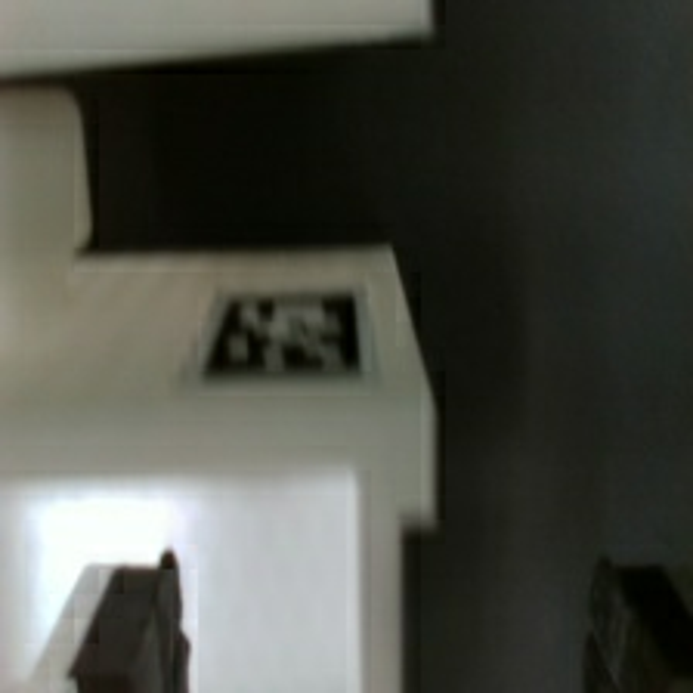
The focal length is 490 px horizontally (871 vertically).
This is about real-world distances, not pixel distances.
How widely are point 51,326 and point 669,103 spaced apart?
107mm

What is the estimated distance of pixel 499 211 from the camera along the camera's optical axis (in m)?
0.10

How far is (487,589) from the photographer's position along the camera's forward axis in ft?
0.36

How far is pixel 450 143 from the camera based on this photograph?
9.2 centimetres

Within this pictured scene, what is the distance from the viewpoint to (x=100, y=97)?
3.53 inches

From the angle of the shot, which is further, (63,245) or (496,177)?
(496,177)

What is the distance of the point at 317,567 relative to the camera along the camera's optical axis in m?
0.11

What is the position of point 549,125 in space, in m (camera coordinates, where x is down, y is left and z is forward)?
(-0.023, -0.037, 0.092)

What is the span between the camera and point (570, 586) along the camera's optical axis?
0.11 meters

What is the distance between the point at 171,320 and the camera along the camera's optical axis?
2.81 inches

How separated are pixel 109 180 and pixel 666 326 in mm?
110

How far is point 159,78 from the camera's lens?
89mm

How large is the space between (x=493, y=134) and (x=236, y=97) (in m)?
0.05

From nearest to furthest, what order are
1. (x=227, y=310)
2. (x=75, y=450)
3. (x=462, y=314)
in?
1. (x=75, y=450)
2. (x=227, y=310)
3. (x=462, y=314)

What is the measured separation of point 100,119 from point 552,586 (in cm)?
10.7

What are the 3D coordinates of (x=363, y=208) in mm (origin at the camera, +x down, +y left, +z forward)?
(-14, -2, 94)

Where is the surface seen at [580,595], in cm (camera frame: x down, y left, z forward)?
(3.2, -5.1, 10.9)

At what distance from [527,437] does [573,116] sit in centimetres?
3.7

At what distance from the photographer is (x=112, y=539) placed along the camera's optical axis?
0.342ft

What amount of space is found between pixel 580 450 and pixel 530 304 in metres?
0.02

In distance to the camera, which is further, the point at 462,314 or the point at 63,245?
the point at 462,314

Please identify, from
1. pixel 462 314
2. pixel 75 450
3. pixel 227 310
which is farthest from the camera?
pixel 462 314

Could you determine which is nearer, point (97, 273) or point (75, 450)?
point (75, 450)
